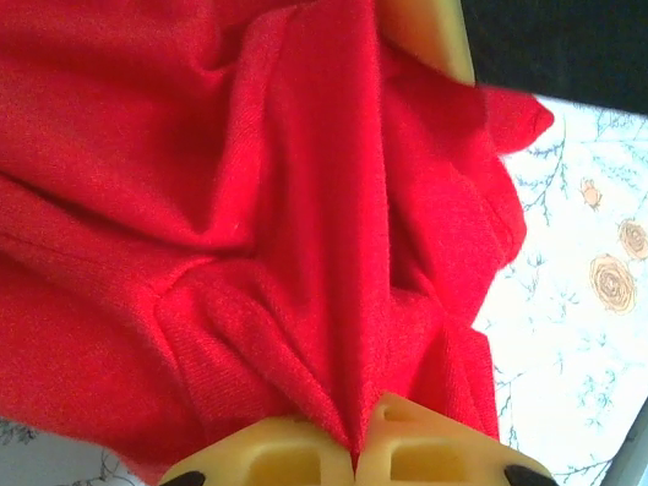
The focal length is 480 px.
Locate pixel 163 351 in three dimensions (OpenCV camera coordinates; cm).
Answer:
(-2.9, 1.9, 8.7)

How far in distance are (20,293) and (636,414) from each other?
0.27 meters

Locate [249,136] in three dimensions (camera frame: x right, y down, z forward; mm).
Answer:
(-16, -22, 101)

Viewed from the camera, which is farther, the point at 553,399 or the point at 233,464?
the point at 553,399

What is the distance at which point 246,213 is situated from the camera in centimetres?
10.1

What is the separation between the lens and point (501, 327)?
0.728 ft

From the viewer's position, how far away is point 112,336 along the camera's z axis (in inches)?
3.94

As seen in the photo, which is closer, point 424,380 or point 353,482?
point 353,482

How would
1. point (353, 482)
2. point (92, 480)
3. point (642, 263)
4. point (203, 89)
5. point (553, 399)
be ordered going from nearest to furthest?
point (353, 482) < point (203, 89) < point (92, 480) < point (553, 399) < point (642, 263)

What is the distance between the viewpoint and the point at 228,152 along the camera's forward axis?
9.9 cm

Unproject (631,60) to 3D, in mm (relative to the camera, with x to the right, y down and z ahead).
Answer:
(50, -29, 74)

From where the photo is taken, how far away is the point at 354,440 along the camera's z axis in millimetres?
71

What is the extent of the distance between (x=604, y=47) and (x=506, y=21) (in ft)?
0.05

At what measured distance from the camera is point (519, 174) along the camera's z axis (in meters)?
0.26

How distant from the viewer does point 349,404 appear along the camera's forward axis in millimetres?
75

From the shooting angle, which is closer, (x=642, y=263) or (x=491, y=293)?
(x=491, y=293)

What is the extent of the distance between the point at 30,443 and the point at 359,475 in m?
0.13

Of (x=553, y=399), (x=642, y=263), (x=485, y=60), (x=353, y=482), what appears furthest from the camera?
(x=642, y=263)

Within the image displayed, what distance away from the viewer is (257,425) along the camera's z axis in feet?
0.25

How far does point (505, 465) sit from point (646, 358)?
241mm

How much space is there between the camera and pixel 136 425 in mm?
101

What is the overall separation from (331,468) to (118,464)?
0.12 metres

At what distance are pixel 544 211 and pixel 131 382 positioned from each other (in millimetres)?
230
